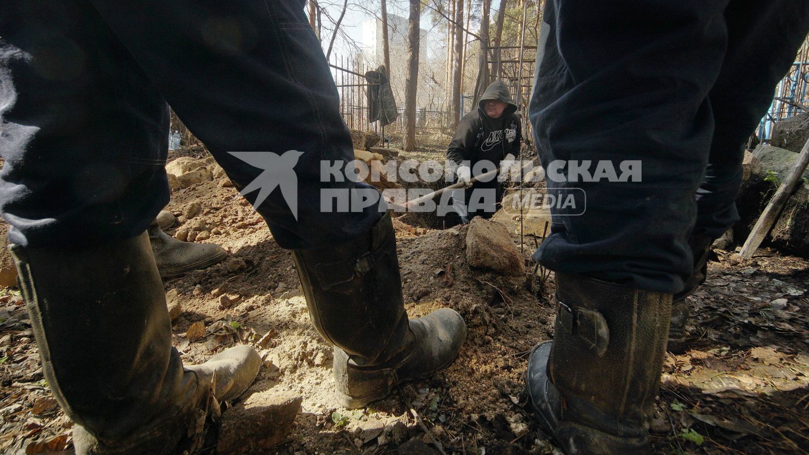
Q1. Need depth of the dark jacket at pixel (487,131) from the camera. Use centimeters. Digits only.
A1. 296.5

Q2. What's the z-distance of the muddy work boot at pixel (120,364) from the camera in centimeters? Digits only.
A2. 69.8

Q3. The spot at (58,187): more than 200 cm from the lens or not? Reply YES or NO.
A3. NO

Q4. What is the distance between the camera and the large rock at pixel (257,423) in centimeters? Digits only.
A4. 77.6

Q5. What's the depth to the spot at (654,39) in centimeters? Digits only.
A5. 65.2

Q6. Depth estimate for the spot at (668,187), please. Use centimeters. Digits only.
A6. 67.0

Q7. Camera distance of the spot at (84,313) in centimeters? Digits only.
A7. 68.2

